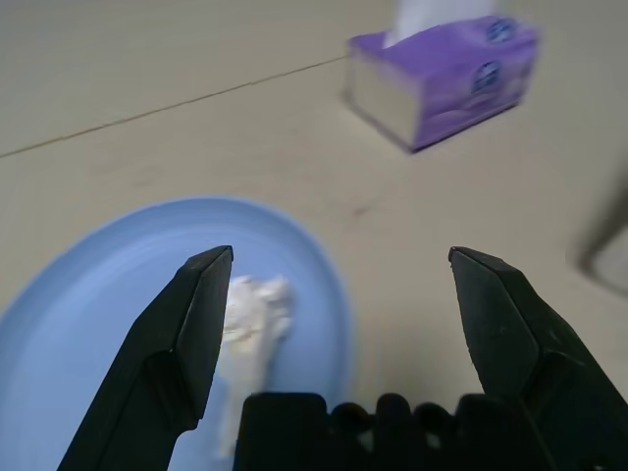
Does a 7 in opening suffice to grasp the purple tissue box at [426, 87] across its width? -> yes
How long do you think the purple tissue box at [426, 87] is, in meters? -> 0.152 m
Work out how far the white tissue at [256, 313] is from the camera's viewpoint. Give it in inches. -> 6.6 in
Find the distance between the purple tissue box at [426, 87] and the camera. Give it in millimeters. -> 264 mm
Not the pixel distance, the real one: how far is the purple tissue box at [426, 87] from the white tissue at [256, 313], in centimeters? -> 19.6 cm
